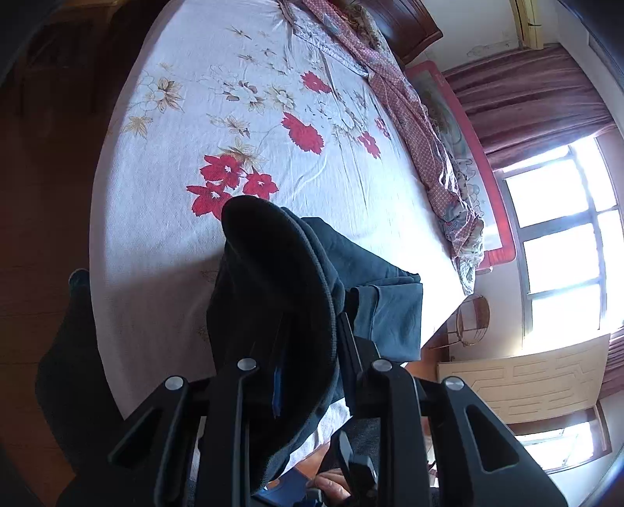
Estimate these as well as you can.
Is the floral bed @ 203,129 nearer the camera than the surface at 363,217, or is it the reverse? The floral bed @ 203,129.
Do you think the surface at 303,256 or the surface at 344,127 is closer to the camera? The surface at 303,256.
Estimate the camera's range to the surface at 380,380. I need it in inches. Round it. 3 inches.
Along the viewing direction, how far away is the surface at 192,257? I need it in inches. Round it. 9 inches.
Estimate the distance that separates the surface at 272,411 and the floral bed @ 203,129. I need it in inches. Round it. 12 inches.
